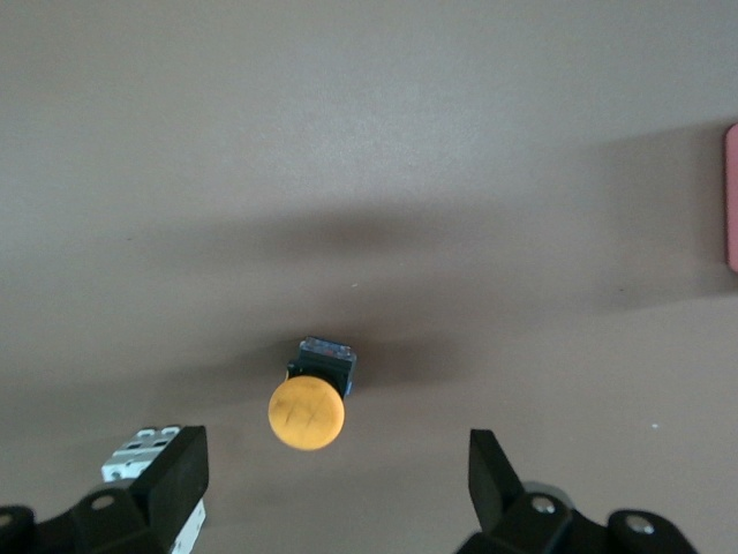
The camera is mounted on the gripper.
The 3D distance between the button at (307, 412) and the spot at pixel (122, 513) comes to 12 cm.
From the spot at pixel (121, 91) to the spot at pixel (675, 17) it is 33 cm.
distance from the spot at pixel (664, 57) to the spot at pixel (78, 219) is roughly 38 cm
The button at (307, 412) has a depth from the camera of 22 cm.
